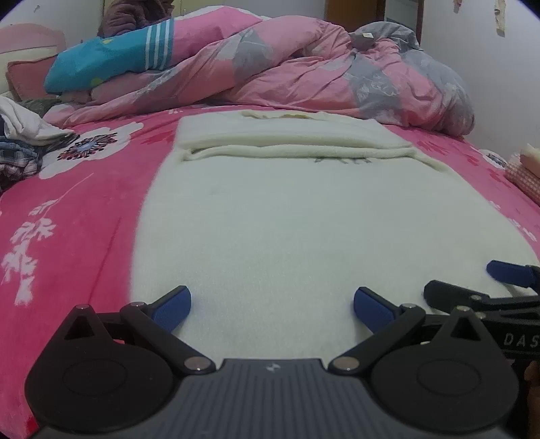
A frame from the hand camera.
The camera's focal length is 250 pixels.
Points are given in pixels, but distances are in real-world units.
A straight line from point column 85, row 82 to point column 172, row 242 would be 27.7 in long.
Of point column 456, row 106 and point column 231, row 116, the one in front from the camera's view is point column 231, row 116.
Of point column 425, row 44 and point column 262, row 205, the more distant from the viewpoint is point column 425, row 44.
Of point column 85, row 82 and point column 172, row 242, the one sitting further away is point column 85, row 82.
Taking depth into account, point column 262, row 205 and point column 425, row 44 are 90.5 in apart.
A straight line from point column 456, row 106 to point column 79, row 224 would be 38.7 in long.
